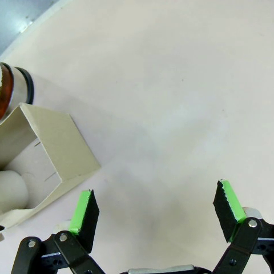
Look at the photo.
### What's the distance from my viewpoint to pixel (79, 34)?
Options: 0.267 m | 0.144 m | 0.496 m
0.267 m

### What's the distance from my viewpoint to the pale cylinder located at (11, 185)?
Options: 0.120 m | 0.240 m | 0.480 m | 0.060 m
0.240 m

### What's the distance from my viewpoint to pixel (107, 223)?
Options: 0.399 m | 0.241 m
0.241 m

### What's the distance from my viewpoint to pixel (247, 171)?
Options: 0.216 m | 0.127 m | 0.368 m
0.216 m

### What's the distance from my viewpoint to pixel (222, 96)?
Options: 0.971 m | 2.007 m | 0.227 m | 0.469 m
0.227 m

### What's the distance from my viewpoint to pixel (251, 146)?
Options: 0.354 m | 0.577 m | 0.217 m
0.217 m

